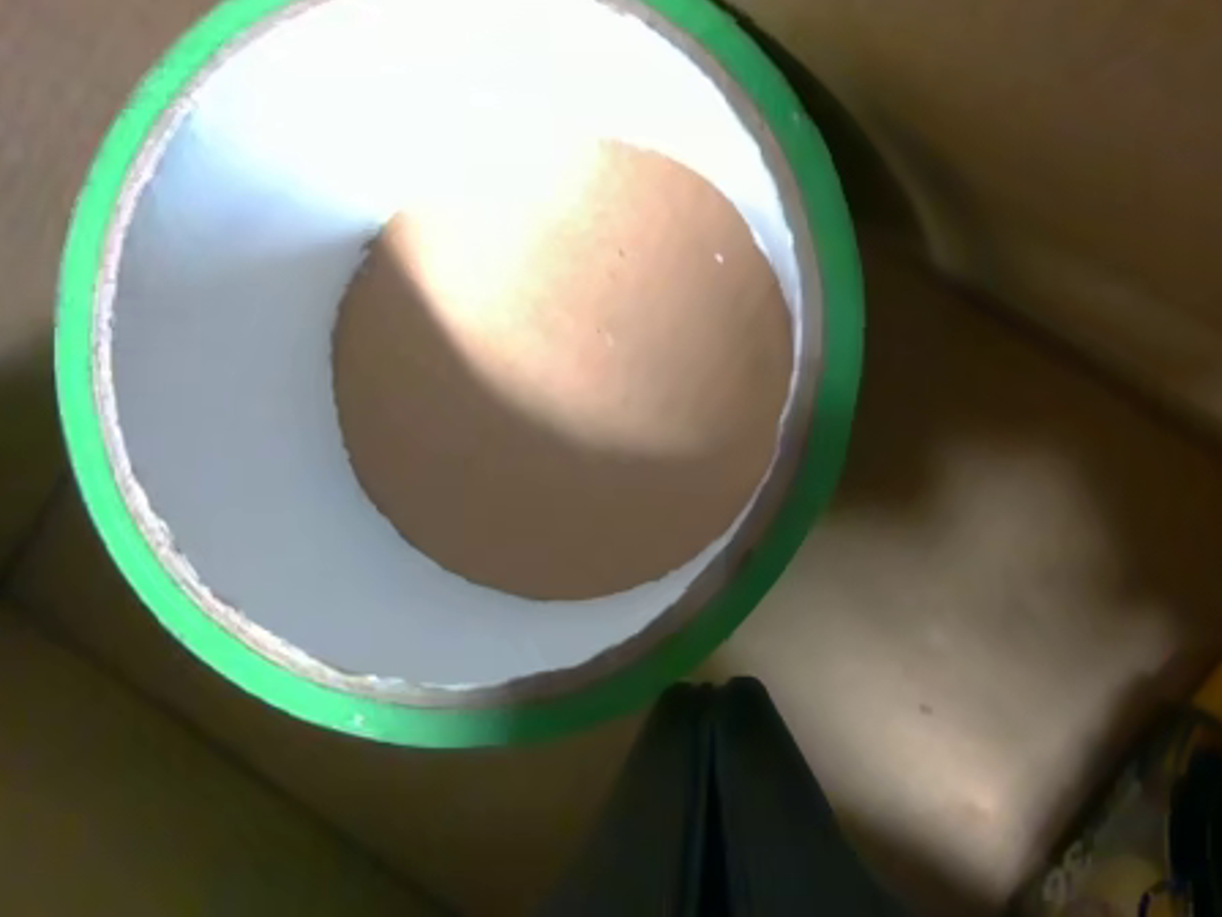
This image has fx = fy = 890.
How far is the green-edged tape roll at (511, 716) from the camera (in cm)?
9.8
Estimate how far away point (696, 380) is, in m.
0.135
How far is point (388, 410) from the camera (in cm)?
13.9
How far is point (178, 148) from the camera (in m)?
0.099
